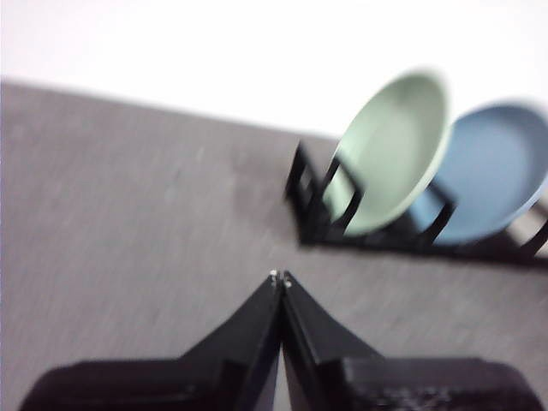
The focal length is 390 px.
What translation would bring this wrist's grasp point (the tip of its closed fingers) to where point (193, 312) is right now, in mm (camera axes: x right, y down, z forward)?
(-74, 65, 201)

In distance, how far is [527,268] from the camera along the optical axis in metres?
0.509

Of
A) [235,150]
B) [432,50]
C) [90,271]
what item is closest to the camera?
[90,271]

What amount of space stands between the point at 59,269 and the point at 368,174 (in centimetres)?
35.4

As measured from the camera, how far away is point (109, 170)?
1.699 feet

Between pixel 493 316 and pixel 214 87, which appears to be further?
pixel 214 87

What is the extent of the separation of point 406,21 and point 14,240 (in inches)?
29.10

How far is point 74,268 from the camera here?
13.63 inches

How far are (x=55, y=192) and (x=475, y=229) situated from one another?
48.1cm

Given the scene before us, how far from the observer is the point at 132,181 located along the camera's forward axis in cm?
50.8

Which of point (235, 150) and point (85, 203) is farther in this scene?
point (235, 150)

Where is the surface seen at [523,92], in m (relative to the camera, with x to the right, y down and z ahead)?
(0.546, -0.255, 0.877)

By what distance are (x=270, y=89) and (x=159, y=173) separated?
0.327 meters

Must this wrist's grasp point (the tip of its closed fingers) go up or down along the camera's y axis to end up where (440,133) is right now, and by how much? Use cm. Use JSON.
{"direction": "up", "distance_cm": 9.9}

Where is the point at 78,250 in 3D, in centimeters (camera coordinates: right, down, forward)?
(-19.0, 4.2, 36.7)

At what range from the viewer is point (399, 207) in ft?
1.271

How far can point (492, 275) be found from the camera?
18.69 inches

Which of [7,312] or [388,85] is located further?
[388,85]

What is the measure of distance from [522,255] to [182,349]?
438 millimetres

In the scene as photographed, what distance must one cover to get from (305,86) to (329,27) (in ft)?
0.377

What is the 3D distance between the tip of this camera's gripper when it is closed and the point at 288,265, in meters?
0.295

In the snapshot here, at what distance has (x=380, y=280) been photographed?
43.9cm

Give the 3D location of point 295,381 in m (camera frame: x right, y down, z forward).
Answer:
(0.004, 0.043, 0.096)

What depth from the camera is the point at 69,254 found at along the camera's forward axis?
14.18 inches

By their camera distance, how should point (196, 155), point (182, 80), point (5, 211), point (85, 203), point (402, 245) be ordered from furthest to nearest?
1. point (182, 80)
2. point (196, 155)
3. point (402, 245)
4. point (85, 203)
5. point (5, 211)

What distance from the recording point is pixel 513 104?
1.627 feet

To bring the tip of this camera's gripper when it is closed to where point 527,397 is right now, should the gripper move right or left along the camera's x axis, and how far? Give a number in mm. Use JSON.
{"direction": "right", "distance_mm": 33}
